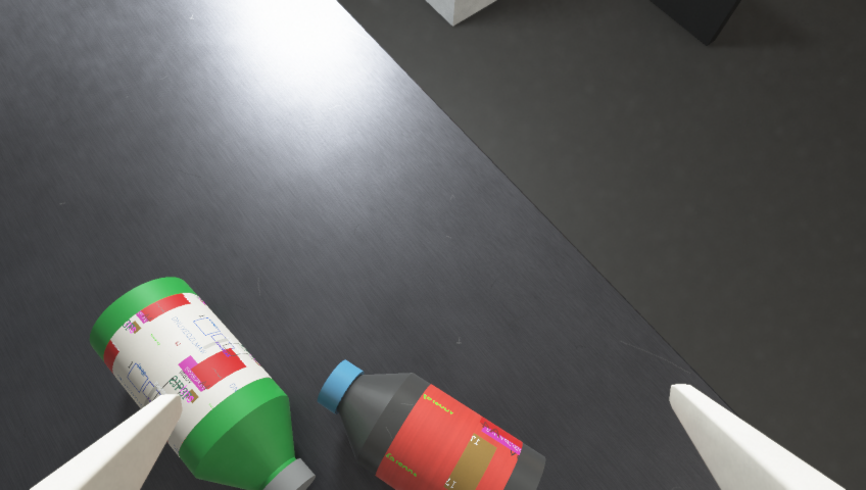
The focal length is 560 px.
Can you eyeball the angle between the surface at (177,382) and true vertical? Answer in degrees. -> 83
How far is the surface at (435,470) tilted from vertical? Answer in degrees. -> 69
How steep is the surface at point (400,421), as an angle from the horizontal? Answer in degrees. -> 1
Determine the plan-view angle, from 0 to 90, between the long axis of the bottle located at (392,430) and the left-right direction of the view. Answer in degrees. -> 32
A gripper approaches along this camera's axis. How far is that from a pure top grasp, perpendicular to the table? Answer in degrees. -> 24
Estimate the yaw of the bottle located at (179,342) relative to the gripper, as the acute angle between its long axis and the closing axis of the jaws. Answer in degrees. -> 46
